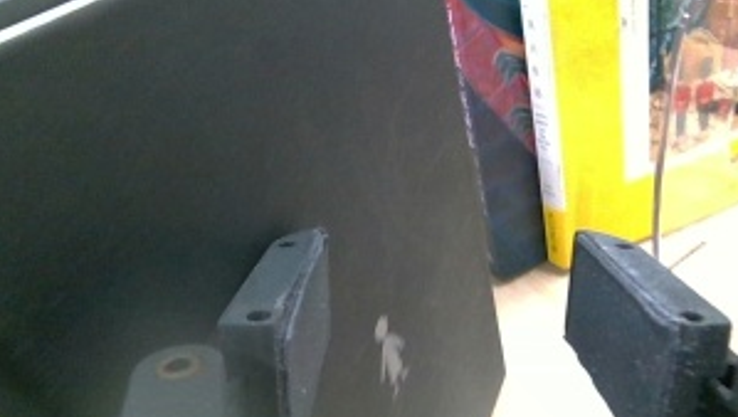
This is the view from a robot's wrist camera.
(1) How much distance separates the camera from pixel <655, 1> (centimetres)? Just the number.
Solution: 24.1
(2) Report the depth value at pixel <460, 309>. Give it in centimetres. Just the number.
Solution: 19.5
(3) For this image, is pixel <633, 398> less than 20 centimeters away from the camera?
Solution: Yes.
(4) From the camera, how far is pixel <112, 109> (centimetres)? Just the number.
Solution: 8.6
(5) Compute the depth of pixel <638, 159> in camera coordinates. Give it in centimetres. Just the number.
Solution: 27.2
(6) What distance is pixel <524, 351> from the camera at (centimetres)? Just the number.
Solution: 25.9
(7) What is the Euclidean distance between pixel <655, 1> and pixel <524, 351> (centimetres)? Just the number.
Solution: 17.5
